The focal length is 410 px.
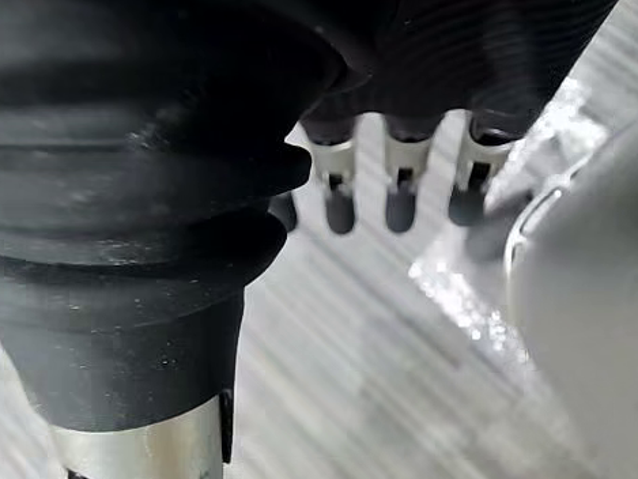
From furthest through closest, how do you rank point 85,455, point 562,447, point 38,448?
point 38,448, point 562,447, point 85,455

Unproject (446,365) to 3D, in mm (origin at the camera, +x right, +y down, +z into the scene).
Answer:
(175, 172, 538)

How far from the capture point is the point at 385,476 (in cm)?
56.8

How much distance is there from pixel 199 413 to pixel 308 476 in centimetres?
63.8

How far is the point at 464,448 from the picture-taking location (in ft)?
1.74

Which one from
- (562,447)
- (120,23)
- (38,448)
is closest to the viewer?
(120,23)

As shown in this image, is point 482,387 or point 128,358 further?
point 482,387

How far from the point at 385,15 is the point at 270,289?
22.85 inches

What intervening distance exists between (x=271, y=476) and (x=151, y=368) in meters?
0.68

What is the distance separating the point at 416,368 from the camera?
55.3cm

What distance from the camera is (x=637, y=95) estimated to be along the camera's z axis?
52.5 cm

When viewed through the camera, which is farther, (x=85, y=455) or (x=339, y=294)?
(x=339, y=294)

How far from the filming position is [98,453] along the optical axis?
0.07m

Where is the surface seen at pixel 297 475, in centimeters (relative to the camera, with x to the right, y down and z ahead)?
(-3.4, 37.2, 61.9)

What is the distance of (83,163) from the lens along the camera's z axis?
0.05 m

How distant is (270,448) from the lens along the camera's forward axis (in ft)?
2.08

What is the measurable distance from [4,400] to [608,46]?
1212 mm

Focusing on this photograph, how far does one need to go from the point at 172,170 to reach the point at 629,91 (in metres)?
0.66

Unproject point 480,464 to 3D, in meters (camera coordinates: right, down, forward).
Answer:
(0.220, 0.306, 0.522)

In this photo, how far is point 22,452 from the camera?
834mm

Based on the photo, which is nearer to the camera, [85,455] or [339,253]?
[85,455]

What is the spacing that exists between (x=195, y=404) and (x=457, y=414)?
550mm

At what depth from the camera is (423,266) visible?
55.0cm
